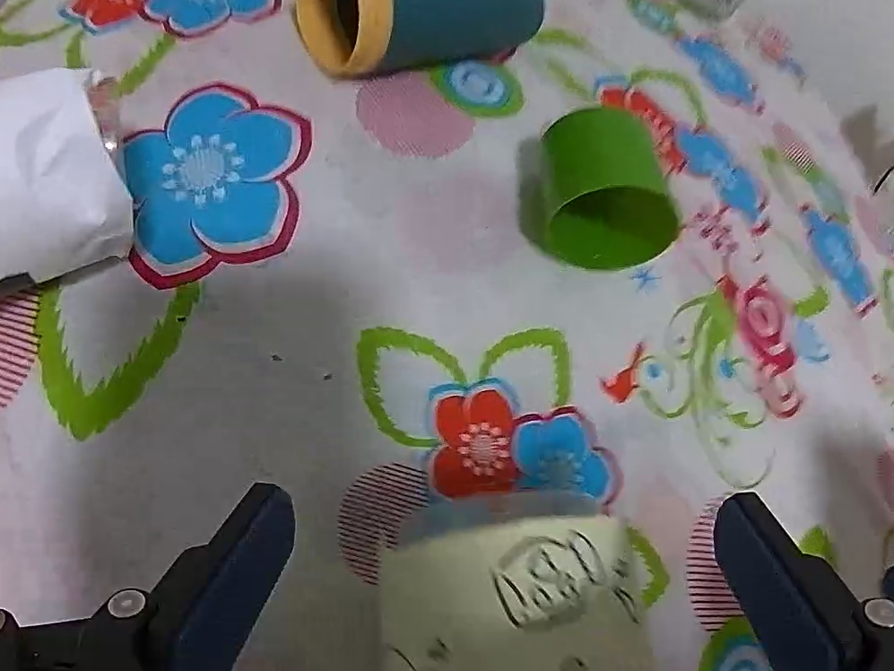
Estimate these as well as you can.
To reach the green cup from the image centre, should the gripper move towards or away from the image's left edge?
=> away from
Which side of the image, left or right, is farther from the green cup?
=> left
